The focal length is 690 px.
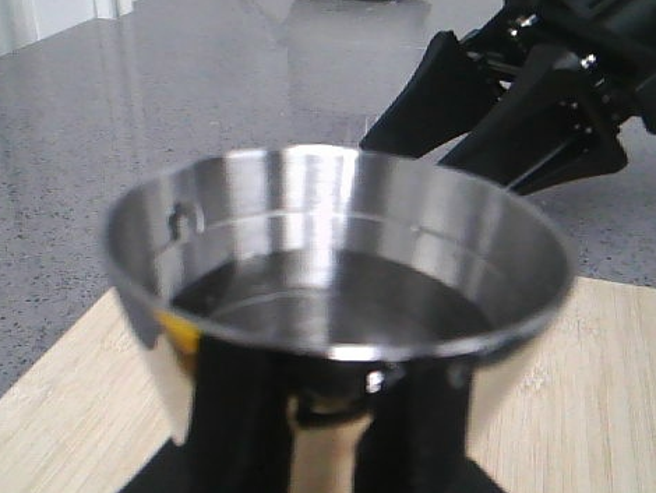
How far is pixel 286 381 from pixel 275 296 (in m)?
0.059

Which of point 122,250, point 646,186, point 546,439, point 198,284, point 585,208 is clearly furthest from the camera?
point 646,186

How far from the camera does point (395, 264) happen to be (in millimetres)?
120

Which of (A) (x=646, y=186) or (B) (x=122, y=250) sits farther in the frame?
(A) (x=646, y=186)

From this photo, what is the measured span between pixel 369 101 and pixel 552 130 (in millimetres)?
363

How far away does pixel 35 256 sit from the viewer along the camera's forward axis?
378 millimetres

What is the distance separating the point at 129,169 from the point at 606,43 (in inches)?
12.86

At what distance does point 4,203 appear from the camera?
1.406ft

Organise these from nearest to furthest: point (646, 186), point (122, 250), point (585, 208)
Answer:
1. point (122, 250)
2. point (585, 208)
3. point (646, 186)

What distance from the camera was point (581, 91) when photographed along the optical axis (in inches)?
9.88

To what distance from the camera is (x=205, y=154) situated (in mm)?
503

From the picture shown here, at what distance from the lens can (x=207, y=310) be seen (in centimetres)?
11.0

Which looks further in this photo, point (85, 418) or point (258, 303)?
point (85, 418)

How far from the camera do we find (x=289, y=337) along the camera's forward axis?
11.6 cm

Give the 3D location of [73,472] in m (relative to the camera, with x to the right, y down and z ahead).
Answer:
(-0.086, 0.076, 0.234)

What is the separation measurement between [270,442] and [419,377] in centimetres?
1.7

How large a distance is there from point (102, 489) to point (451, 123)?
9.01 inches

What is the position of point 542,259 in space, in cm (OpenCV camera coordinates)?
(3.0, 0.2, 9.6)

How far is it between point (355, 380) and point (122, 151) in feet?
1.562

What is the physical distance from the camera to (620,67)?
0.254 metres

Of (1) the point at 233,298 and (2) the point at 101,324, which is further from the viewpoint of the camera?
(2) the point at 101,324

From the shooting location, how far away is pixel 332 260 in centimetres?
12.2

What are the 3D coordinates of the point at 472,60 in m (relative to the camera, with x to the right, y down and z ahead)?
(0.071, -0.091, 0.338)
